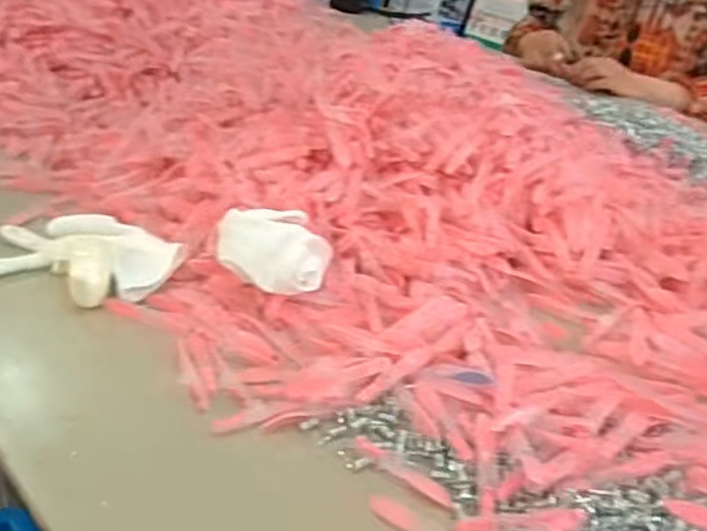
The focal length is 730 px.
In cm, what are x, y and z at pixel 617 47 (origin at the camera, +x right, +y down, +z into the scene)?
(51.8, -42.8, 142.9)

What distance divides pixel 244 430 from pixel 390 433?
0.104 meters

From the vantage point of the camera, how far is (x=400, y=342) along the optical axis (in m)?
0.573

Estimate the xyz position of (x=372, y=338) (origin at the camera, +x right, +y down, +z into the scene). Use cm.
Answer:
(1.5, 5.9, 58.4)

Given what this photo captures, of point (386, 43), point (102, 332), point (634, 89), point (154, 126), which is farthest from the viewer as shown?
point (634, 89)

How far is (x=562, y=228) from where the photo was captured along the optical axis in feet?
2.365

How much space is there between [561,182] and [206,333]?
16.08 inches

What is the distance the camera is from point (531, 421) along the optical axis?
0.505m

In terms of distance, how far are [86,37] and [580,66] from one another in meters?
0.837

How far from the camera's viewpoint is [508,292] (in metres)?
0.685

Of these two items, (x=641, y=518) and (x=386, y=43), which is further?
(x=386, y=43)

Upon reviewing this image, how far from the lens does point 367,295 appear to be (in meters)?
0.639

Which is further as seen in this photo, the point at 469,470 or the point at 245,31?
the point at 245,31

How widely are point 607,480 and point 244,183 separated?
0.415 m

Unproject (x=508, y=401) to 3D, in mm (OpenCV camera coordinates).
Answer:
(110, 97, 518)

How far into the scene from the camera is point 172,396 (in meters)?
0.530

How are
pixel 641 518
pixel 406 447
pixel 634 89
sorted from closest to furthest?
pixel 641 518 → pixel 406 447 → pixel 634 89

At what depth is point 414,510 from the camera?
47.0 centimetres

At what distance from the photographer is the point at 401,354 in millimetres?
563

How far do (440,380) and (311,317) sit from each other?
0.130 metres

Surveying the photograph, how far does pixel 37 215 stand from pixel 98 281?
0.548 feet

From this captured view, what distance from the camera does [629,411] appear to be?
0.528 m

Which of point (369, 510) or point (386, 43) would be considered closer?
point (369, 510)
